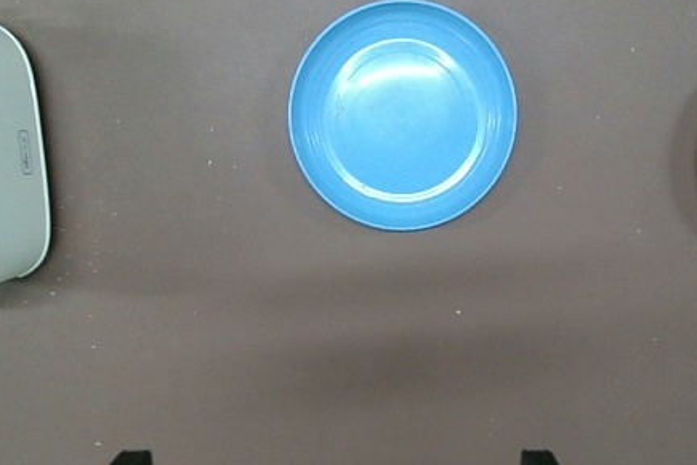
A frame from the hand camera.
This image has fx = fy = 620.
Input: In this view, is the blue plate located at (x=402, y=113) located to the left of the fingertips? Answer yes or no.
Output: no
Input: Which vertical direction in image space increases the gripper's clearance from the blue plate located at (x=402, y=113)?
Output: down
